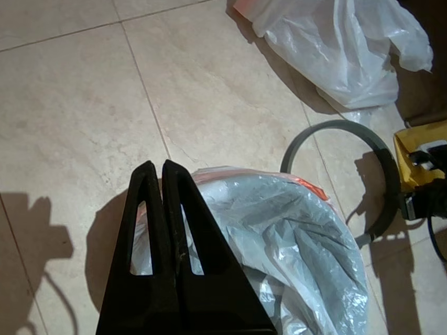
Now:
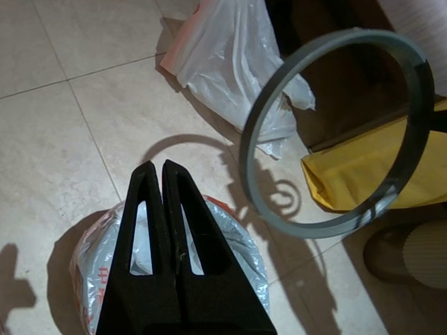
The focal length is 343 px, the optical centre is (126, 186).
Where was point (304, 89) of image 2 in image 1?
[423, 43]
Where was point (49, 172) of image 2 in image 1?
[94, 131]
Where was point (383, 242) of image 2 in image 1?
out of view
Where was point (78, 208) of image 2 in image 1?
[124, 175]
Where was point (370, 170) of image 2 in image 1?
out of view
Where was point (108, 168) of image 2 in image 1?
[162, 130]
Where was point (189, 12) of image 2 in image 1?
out of view
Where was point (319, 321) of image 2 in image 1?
[392, 325]
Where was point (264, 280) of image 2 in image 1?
[365, 291]
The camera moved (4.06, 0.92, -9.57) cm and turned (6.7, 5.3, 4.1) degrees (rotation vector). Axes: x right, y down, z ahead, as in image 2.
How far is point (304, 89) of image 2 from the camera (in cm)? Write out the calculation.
In image 1: (423, 43)
Lens distortion: small
With the camera's turn undone = (423, 43) rotated by (-6.7, -5.3, -4.1) degrees = (353, 79)
Disparity in x = 353 − 304 = 49 px
Pixels from centre = 353 − 126 = 227 px
Depth = (focal length × move right − pixels from centre × move ahead) / disparity = (343 × 4.06 − 227 × (-9.57)) / 49 = (1392.58 − (-2172.39)) / 49 = 3564.97 / 49 = 72.8 cm
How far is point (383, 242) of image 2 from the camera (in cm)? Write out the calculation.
In image 1: out of view, so can't triangulate
Depth by eye ≈ 76.6 cm
